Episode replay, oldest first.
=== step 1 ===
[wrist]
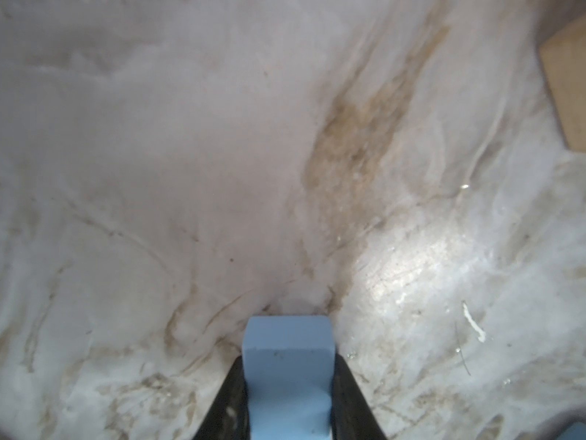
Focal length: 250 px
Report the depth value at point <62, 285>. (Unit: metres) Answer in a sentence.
Point <62, 285> sits about 0.086 m away.
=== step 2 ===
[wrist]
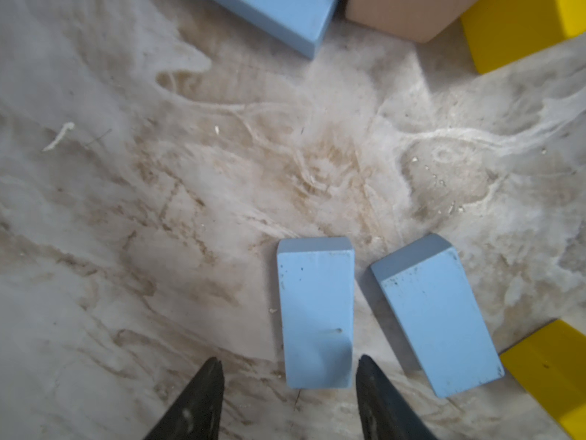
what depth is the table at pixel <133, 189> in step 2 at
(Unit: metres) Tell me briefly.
Looks like 0.102 m.
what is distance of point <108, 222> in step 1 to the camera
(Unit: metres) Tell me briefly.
0.078 m.
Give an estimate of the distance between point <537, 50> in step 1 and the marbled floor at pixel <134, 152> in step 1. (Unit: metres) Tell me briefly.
Roughly 0.109 m.
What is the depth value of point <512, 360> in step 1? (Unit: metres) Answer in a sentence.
It's 0.092 m away.
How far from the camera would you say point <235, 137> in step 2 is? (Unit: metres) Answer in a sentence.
That's 0.095 m.
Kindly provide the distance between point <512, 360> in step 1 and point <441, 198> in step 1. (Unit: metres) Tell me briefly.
About 0.069 m apart.
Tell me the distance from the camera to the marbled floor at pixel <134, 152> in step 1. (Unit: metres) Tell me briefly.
About 0.072 m from the camera.
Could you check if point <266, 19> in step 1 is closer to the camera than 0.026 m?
No
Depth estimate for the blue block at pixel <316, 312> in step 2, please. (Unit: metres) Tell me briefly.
Roughly 0.097 m from the viewpoint.
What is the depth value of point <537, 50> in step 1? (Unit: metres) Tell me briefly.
Somewhere near 0.062 m.
